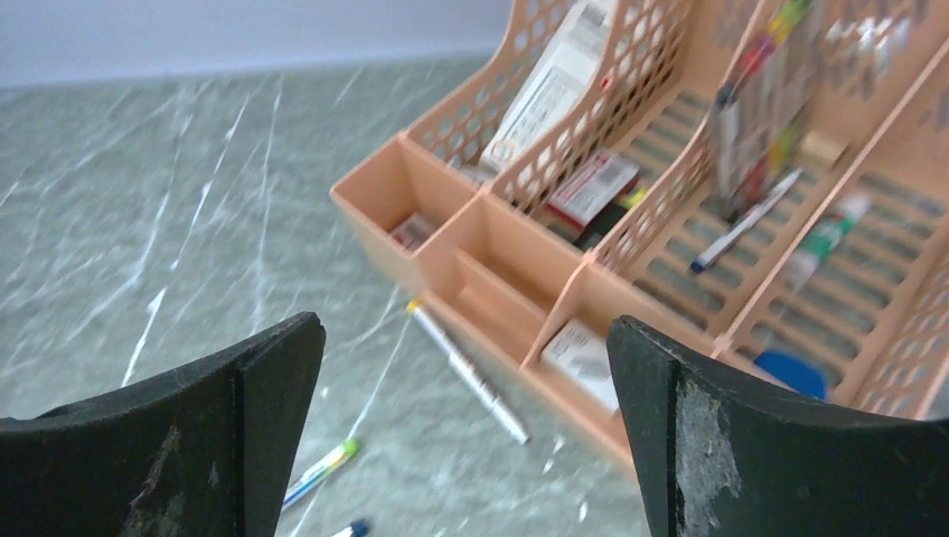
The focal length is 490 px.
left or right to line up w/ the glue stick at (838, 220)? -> right
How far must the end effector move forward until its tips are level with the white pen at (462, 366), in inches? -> 3 inches
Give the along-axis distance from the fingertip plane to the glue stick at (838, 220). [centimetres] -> 17 centimetres
